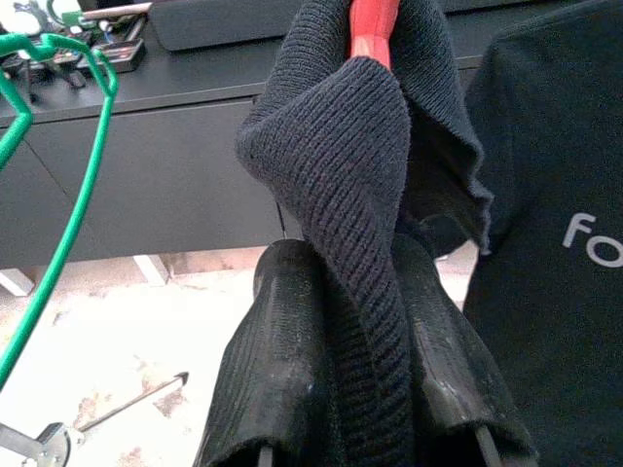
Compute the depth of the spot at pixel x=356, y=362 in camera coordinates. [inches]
2.4 in.

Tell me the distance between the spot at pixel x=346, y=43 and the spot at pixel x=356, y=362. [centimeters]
7.4 cm.

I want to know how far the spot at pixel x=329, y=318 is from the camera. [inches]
2.6 in.

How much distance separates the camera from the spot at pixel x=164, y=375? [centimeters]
88.2 cm.

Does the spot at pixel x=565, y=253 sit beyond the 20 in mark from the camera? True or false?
False.

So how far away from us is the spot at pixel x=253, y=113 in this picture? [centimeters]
9.1 cm.

